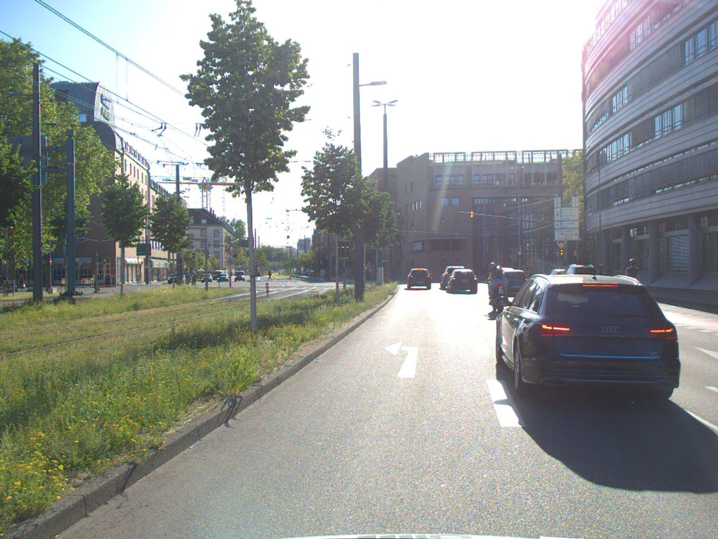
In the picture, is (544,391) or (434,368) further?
(434,368)

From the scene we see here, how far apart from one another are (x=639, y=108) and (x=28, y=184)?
3807 centimetres

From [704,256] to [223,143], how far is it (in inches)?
1407

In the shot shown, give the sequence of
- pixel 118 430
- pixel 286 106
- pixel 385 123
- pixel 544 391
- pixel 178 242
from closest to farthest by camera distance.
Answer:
pixel 118 430, pixel 544 391, pixel 286 106, pixel 178 242, pixel 385 123

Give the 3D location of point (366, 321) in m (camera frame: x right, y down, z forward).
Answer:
(0.21, 1.38, 20.32)

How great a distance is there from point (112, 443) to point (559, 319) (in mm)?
4707

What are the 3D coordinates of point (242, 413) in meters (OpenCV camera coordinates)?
(-1.22, 1.43, 7.62)

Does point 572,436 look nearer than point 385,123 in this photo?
Yes

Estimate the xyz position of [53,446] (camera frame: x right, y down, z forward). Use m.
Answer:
(-2.23, 1.23, 5.35)

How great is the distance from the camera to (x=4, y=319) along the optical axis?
77.1 ft

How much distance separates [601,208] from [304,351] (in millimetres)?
49043

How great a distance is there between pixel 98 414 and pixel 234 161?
7.38m

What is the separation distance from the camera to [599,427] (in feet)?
23.6

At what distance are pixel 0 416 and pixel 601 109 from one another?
2254 inches

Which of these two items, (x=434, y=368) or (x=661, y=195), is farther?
(x=661, y=195)

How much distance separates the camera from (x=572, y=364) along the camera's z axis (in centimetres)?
759

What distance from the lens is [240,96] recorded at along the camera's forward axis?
12.8 meters

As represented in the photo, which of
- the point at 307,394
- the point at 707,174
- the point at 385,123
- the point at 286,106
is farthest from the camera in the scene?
the point at 385,123

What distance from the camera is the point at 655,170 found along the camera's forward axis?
148 ft

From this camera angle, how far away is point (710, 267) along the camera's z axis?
40.9m

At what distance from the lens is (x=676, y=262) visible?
148 ft

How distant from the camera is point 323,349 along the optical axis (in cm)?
1292

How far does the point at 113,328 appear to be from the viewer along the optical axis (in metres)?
21.7
